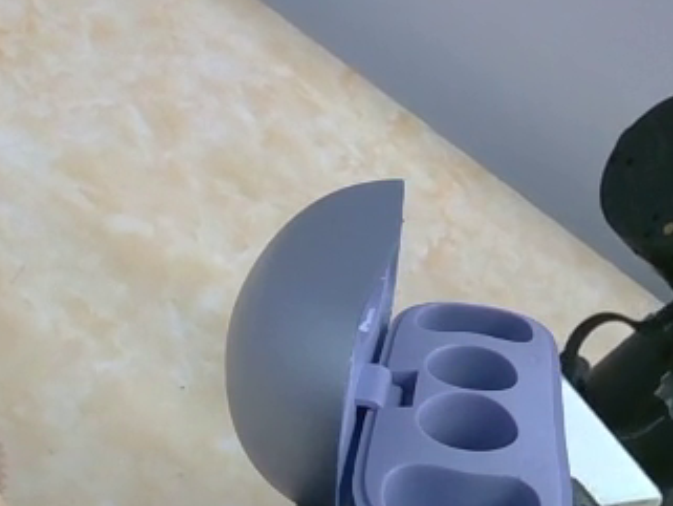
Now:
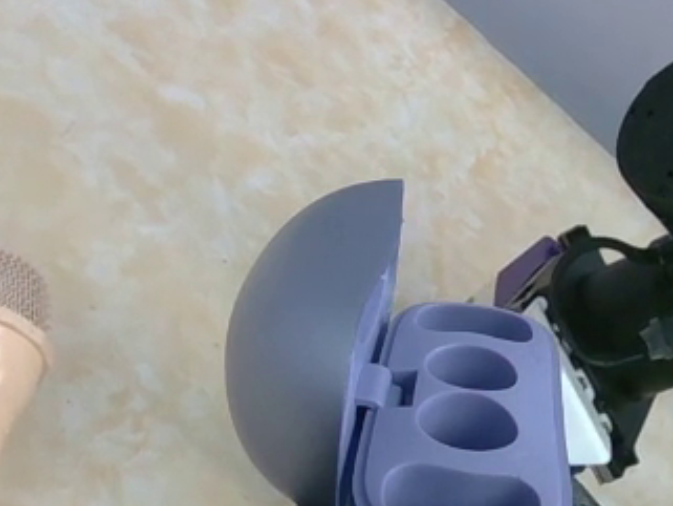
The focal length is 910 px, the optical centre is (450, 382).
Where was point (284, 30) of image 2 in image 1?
[228, 145]
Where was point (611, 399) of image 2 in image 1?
hidden
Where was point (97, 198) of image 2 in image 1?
[51, 340]
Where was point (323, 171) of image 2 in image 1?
hidden
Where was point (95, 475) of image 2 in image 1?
out of view
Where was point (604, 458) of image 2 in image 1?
out of view
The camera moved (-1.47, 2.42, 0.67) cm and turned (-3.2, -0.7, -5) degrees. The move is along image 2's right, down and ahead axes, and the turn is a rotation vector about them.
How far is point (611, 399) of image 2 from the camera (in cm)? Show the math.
Match in image 1: hidden, so can't triangulate
Depth ≈ 35.8 cm
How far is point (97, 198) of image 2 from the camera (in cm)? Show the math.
Match in image 1: (51, 340)
Lens distortion: small
Corrected for the turn = (51, 340) rotated by (3.2, 0.7, 5) degrees = (70, 255)
Disparity in y = 255 − 198 = 57 px
Pixels from centre = 255 − 382 = -127 px
Depth = (focal length × move down − pixels from centre × move ahead) / disparity = (910 × 2.42 − (-127) × 0.67) / 57 = (2202.2 − (-85.09)) / 57 = 2287.29 / 57 = 40.1 cm
